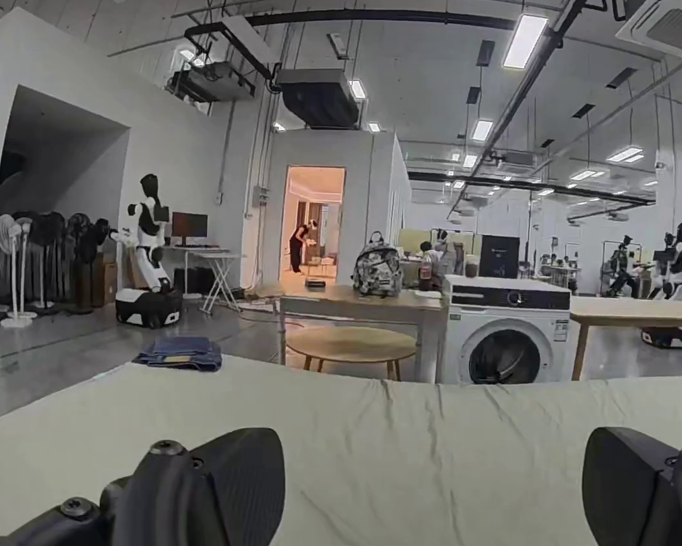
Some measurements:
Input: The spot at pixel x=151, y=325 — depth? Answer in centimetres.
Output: Roughly 356.8 centimetres
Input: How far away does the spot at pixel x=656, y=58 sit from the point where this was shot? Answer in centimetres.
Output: Roughly 447.7 centimetres
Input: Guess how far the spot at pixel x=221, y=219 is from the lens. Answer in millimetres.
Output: Roughly 6364 millimetres
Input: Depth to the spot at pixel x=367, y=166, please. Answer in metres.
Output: Roughly 6.605 metres
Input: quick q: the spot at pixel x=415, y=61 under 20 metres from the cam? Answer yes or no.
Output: Yes
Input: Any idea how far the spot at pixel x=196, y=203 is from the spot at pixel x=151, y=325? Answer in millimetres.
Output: Roughly 3112 millimetres
